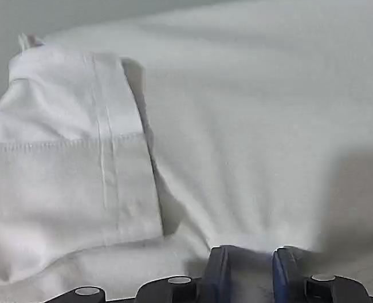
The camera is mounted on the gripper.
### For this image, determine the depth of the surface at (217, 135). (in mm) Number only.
216

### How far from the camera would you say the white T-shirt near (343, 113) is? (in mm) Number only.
213

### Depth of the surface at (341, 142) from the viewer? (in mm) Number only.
199

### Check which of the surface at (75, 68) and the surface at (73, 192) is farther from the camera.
surface at (75, 68)

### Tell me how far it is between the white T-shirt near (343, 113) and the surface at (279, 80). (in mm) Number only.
44

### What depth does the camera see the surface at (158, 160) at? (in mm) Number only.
208

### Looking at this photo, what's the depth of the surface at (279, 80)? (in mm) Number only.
239

